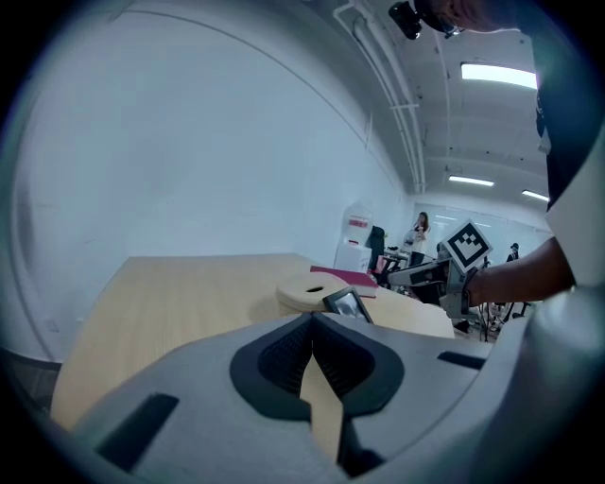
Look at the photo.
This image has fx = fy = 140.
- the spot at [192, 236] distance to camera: 603 mm
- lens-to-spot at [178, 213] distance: 535 mm
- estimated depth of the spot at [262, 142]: 739 mm
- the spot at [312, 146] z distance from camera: 1015 mm
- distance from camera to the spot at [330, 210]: 1336 mm
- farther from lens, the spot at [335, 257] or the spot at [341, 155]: the spot at [335, 257]
